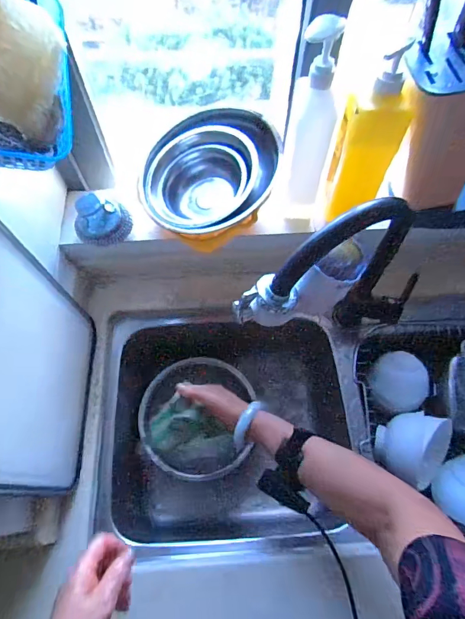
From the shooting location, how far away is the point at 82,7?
0.646 m

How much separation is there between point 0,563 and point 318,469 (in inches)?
16.47

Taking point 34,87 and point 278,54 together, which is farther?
point 278,54

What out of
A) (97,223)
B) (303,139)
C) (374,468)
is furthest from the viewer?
(97,223)

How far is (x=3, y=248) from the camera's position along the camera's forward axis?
0.432 meters

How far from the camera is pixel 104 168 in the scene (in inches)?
27.63

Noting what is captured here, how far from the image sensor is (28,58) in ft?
1.201

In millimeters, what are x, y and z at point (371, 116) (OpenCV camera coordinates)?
(169, -236, 474)

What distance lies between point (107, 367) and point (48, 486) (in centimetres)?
19.9

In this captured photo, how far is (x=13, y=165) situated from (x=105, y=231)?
0.705ft

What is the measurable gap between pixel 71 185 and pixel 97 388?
35.6cm

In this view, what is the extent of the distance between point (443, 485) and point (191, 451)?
16.48 inches

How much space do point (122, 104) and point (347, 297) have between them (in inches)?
21.25

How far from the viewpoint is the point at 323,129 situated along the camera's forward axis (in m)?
0.519

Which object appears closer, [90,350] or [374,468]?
[374,468]

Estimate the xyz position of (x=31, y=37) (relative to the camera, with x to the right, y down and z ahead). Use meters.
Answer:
(-0.188, -0.255, 0.365)

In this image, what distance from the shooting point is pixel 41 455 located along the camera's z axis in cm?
52.1

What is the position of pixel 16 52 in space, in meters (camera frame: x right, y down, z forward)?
(-0.196, -0.234, 0.353)

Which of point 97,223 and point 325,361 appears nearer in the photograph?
point 97,223

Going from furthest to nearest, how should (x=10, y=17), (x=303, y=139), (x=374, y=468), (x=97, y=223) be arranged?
(x=97, y=223) > (x=303, y=139) > (x=374, y=468) > (x=10, y=17)

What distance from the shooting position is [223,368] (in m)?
0.767

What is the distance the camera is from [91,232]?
613mm

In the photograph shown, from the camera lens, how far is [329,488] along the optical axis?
1.547 ft
